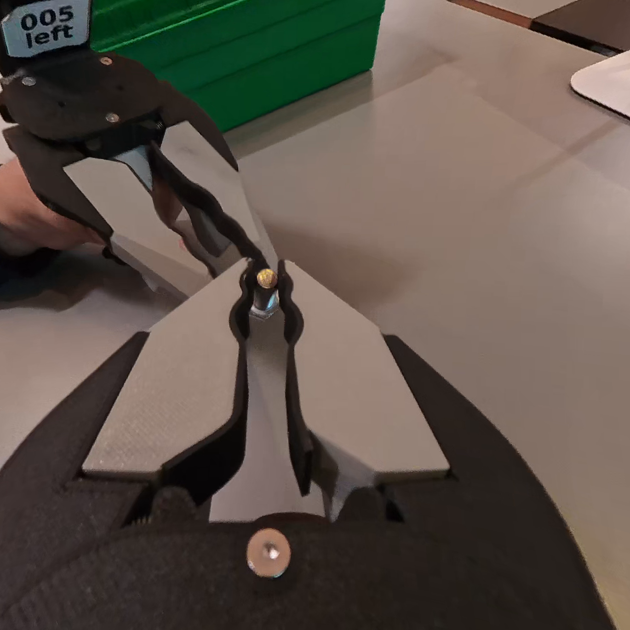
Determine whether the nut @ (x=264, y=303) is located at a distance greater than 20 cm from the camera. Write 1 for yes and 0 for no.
0
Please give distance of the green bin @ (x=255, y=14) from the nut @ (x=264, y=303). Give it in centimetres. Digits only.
27.8
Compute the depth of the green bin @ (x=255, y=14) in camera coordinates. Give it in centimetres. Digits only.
28.5
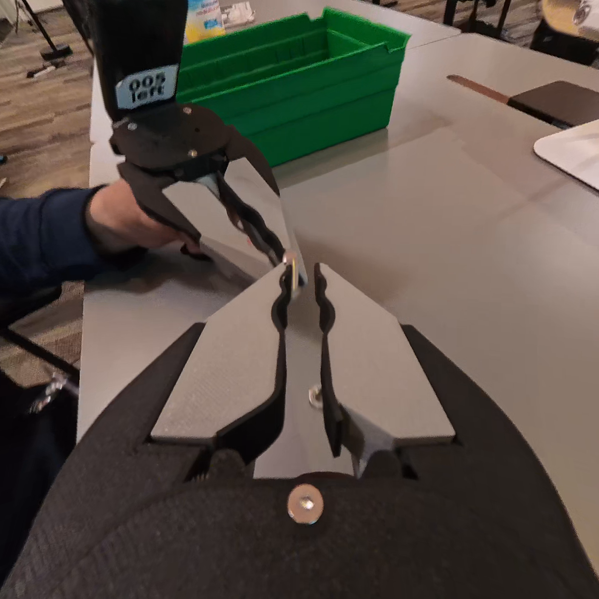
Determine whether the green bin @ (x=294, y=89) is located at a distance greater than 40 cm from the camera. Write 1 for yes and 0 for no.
0
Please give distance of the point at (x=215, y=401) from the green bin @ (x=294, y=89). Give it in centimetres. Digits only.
35.9
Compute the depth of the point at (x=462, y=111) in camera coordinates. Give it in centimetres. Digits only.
42.5
